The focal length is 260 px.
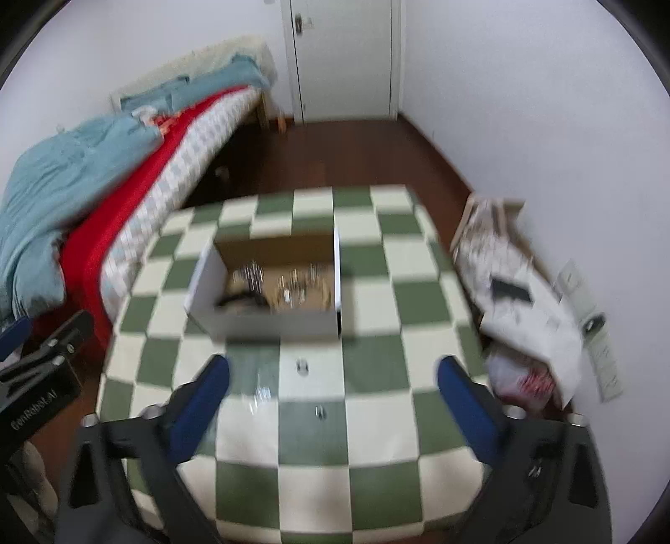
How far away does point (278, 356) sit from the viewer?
11.57 inches

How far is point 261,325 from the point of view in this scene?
275mm

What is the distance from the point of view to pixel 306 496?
196mm

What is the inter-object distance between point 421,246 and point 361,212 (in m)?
0.124

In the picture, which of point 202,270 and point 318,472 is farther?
point 202,270

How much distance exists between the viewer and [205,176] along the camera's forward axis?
1427mm

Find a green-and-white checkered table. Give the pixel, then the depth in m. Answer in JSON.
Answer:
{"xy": [369, 423], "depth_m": 0.244}

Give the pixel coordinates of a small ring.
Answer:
(302, 366)

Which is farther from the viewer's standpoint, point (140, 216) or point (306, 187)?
point (306, 187)

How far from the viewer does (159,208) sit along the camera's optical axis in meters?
0.521

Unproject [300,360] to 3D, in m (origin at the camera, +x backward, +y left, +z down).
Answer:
(-0.291, 0.038, 0.088)

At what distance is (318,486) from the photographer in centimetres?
20.4

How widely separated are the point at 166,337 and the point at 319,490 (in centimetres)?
28.2

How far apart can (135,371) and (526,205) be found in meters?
1.150

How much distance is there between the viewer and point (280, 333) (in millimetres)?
292

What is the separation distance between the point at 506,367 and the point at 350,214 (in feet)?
1.880

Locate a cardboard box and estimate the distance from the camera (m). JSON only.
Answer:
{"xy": [268, 322], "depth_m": 0.270}

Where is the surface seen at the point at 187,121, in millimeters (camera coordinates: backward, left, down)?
(-845, 650, -729)

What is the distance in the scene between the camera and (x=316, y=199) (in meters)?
0.471

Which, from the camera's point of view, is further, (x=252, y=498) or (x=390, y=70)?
(x=390, y=70)
